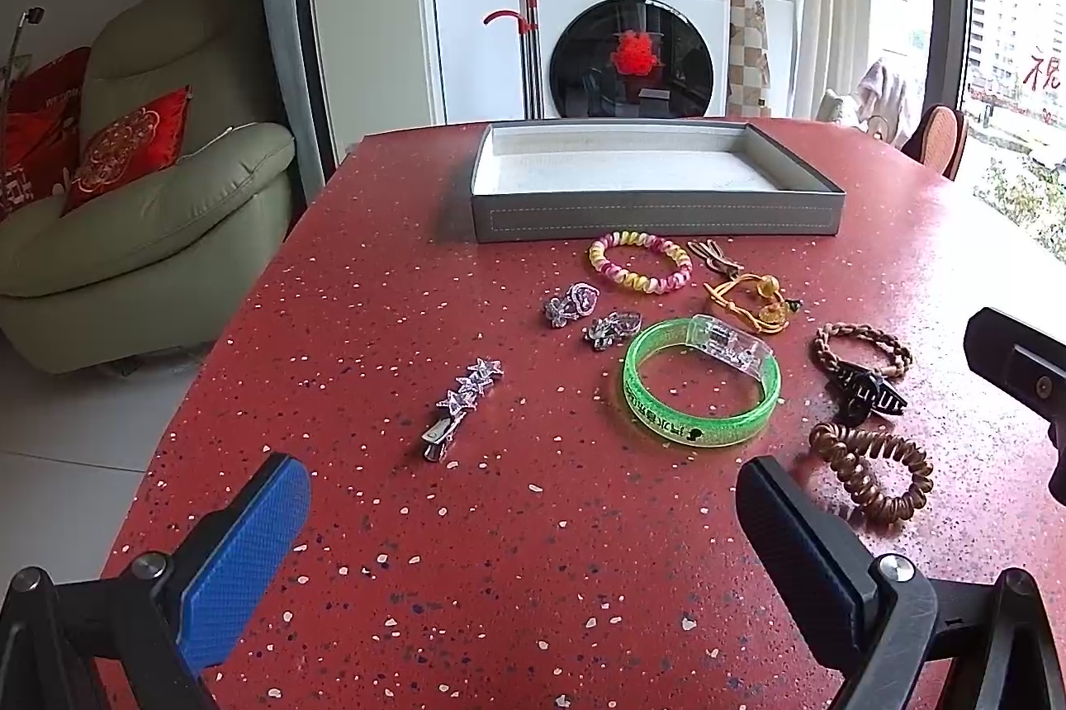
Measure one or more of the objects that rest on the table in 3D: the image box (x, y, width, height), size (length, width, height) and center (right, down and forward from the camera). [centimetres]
- brown spiral hair tie: [809, 423, 124, 102]; [6.0, 3.5, 2.1]; [13.8, 5.0, 17.3] cm

